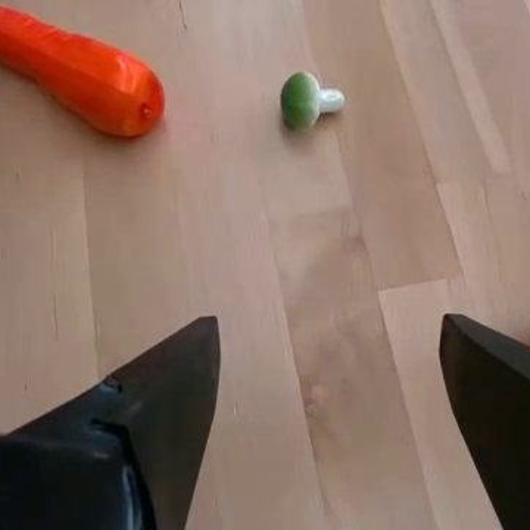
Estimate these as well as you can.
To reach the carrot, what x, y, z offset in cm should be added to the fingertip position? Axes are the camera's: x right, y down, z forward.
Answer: [-12.6, -12.4, 14.2]
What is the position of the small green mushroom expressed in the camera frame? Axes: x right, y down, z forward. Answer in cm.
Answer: [1.5, -8.8, 25.4]
